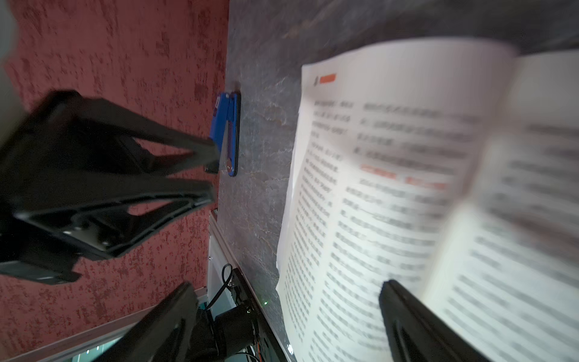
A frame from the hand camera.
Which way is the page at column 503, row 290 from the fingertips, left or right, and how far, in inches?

4.7 to the right

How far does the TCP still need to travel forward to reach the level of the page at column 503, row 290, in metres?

0.012

